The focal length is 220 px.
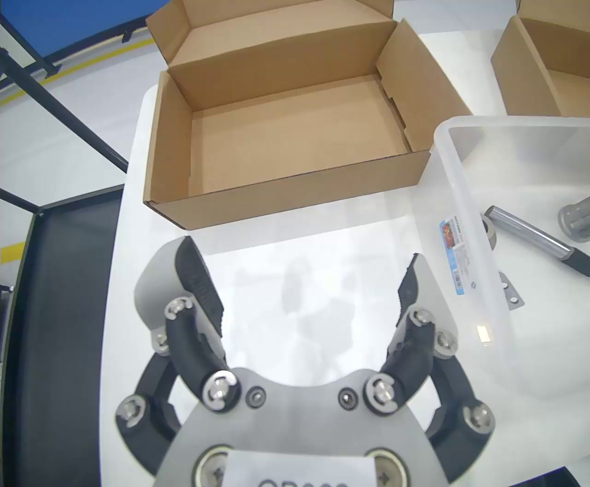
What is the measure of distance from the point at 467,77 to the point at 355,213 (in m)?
0.294

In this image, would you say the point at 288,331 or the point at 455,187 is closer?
the point at 455,187

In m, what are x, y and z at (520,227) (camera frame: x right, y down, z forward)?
(0.245, -0.019, 0.216)

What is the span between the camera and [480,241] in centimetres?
14.0

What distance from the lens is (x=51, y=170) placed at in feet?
4.069

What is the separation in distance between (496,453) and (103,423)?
0.378 meters

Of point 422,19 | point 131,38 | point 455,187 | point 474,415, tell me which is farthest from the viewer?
point 131,38

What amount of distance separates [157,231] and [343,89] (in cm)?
32.8

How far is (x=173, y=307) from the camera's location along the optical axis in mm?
81

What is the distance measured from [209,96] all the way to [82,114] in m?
1.686

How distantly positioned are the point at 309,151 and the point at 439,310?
251mm

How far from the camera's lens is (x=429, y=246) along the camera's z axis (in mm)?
218

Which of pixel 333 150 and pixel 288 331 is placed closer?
pixel 288 331

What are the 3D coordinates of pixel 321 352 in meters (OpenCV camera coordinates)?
(0.032, 0.103, 0.210)

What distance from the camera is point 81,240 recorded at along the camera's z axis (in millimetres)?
509

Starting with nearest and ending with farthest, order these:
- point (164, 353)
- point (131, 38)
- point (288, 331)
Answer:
point (164, 353)
point (288, 331)
point (131, 38)

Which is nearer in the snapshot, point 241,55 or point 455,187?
point 455,187

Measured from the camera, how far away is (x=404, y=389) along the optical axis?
0.061 m

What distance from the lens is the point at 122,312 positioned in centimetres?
24.7

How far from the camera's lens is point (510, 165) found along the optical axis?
0.716 ft

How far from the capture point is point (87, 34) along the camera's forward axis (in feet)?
4.715

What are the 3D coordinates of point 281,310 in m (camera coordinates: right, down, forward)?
(-0.007, 0.067, 0.227)

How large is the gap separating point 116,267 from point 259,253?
186 millimetres
